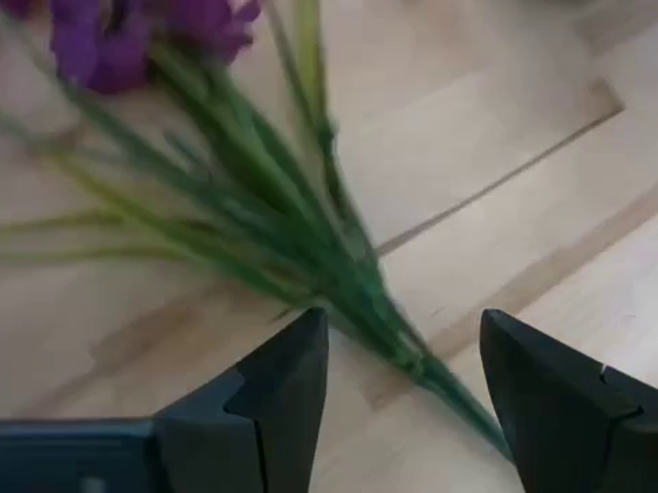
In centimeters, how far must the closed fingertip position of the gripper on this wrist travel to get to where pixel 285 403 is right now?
4.8

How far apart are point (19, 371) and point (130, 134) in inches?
3.44

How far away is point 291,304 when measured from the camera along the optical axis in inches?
6.51

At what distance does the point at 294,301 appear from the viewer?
16.3 centimetres

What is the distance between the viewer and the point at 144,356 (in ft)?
0.52

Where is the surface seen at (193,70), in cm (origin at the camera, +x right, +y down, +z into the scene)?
(-4.8, -6.3, 16.2)

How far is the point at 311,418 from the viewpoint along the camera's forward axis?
0.09 m

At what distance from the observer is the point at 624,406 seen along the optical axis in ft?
0.19

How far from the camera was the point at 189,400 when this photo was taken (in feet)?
0.21

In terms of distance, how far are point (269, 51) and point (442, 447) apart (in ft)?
0.56

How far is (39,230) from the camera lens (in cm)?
16.0

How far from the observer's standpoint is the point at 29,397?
0.15m

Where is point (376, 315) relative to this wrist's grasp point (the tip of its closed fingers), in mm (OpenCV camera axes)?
(-2, 5, 52)

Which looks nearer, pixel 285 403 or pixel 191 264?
pixel 285 403

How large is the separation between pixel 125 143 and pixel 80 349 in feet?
0.24

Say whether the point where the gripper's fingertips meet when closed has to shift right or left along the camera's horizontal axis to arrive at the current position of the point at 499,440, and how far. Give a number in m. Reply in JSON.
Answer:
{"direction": "right", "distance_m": 0.047}

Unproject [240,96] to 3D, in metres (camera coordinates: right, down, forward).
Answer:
(-0.032, -0.056, 0.169)

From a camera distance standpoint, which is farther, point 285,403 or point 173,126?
point 173,126

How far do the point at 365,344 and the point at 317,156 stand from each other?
0.246ft

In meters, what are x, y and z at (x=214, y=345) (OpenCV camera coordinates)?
(-0.041, 0.036, 0.163)

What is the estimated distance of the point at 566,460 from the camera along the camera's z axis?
66 millimetres

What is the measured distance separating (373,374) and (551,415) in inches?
4.04

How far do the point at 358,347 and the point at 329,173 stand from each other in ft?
0.22

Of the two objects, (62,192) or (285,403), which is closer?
(285,403)

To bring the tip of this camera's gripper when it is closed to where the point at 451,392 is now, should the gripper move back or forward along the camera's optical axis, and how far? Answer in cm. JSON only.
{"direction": "forward", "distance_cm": 5.4}
